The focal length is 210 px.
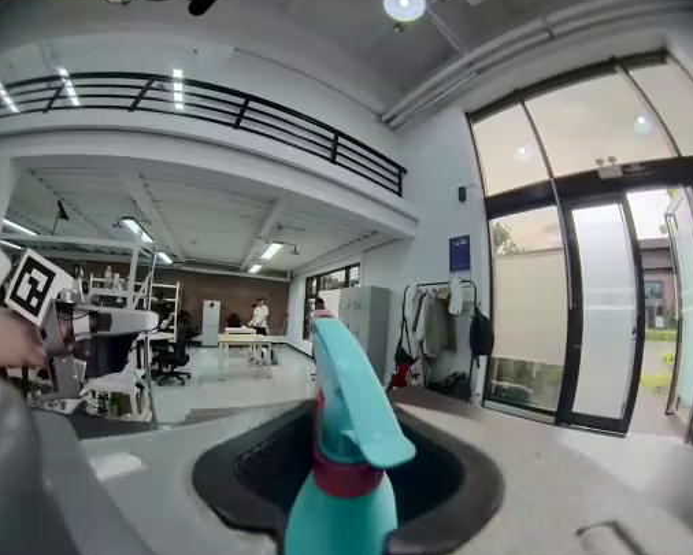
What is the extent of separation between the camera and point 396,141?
3.48 m

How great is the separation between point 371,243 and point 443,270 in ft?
5.04

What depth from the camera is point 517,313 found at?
1927mm

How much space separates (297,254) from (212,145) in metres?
2.56

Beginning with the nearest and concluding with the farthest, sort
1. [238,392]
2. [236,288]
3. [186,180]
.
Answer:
[186,180]
[238,392]
[236,288]

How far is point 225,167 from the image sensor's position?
66.70 inches

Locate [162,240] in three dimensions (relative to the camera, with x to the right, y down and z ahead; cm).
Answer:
(-432.7, -98.1, 400.5)

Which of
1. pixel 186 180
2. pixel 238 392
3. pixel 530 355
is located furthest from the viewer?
pixel 238 392

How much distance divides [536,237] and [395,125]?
3065mm

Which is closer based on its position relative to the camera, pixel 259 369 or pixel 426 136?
pixel 426 136

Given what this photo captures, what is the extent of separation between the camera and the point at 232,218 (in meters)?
3.18

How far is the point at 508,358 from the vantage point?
74.71 inches

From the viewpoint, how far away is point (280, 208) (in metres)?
2.54

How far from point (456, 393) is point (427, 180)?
2.92 meters

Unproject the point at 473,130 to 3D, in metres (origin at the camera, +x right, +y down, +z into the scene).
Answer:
(1.879, -2.278, 2.558)

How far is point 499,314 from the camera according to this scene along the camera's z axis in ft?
6.89

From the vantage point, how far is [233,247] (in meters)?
4.58

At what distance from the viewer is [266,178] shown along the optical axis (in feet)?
6.23

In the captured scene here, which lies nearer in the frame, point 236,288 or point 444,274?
point 444,274

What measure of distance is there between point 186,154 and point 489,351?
10.983 feet

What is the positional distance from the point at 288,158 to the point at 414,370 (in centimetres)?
268.2

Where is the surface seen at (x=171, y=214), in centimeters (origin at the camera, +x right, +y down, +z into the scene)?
(-286.0, -110.6, 283.1)

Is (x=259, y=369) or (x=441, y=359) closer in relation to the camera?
(x=441, y=359)
